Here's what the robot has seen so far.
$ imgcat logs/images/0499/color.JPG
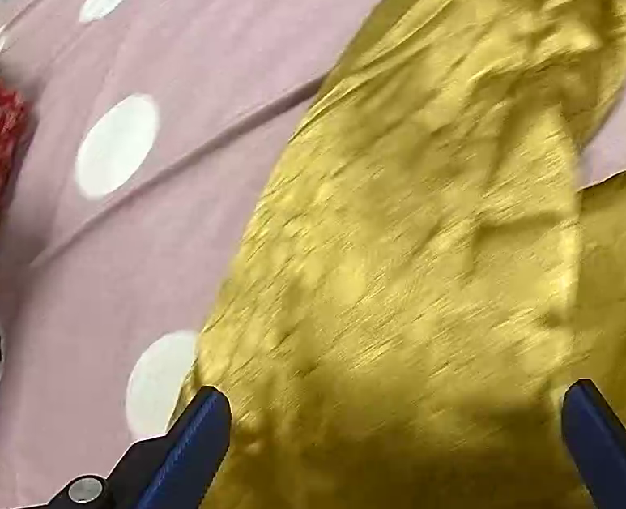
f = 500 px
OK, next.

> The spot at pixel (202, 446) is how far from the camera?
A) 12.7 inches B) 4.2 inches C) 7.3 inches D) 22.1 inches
B) 4.2 inches
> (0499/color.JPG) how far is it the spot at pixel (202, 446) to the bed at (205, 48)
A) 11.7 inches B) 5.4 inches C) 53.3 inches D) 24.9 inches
A) 11.7 inches
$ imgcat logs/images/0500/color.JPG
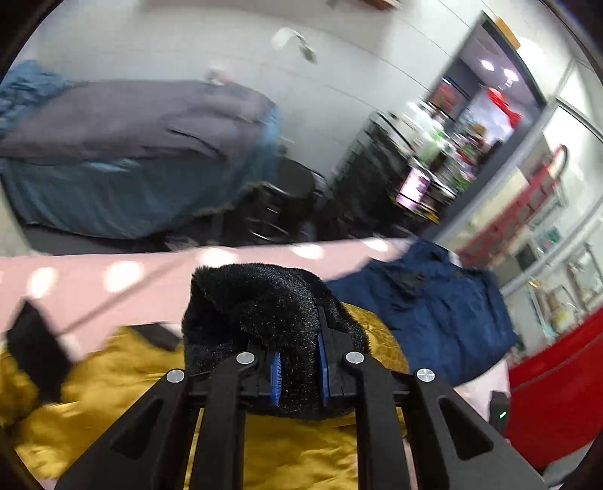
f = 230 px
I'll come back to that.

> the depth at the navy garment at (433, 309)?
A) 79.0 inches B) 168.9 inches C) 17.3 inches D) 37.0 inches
C) 17.3 inches
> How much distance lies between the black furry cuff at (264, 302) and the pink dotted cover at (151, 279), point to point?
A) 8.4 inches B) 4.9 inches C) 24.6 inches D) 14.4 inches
D) 14.4 inches
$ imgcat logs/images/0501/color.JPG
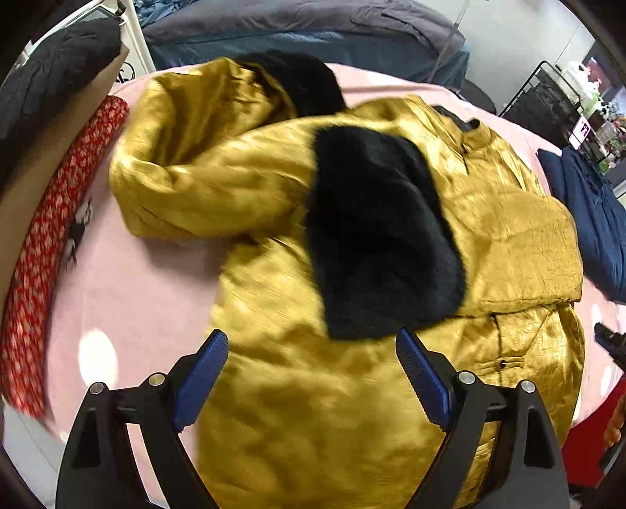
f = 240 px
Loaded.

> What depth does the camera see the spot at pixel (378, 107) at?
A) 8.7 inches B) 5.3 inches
A) 8.7 inches
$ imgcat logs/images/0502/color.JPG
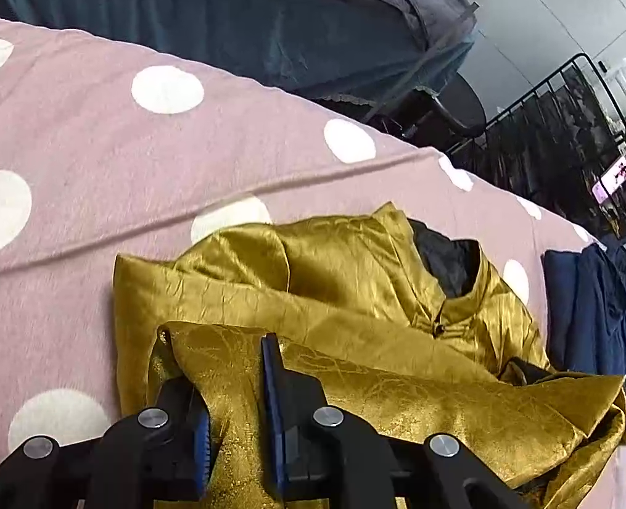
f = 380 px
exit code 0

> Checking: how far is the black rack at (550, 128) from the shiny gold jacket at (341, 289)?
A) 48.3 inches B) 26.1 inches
A) 48.3 inches
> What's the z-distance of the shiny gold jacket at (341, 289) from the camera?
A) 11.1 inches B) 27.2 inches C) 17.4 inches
A) 11.1 inches
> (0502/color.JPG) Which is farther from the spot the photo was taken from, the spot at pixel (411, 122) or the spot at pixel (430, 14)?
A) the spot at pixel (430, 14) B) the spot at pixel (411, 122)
B) the spot at pixel (411, 122)
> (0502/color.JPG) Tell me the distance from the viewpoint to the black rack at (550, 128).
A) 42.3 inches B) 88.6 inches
A) 42.3 inches
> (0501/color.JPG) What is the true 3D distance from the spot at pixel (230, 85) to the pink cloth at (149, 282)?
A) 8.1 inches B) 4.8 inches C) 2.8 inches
A) 8.1 inches
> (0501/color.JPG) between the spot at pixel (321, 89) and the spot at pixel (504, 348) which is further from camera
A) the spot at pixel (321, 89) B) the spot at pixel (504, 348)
A) the spot at pixel (321, 89)
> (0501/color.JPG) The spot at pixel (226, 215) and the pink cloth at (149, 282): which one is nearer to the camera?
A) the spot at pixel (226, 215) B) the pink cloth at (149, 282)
A) the spot at pixel (226, 215)
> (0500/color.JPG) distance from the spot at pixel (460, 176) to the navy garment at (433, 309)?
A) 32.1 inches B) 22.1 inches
A) 32.1 inches
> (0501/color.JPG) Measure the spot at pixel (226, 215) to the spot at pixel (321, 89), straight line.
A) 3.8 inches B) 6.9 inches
B) 6.9 inches
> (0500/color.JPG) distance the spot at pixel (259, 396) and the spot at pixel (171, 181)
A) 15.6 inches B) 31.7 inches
B) 31.7 inches
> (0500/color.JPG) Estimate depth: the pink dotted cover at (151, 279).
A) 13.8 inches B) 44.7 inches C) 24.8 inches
A) 13.8 inches
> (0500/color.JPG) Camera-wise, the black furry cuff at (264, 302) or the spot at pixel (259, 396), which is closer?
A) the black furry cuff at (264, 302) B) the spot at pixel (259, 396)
B) the spot at pixel (259, 396)
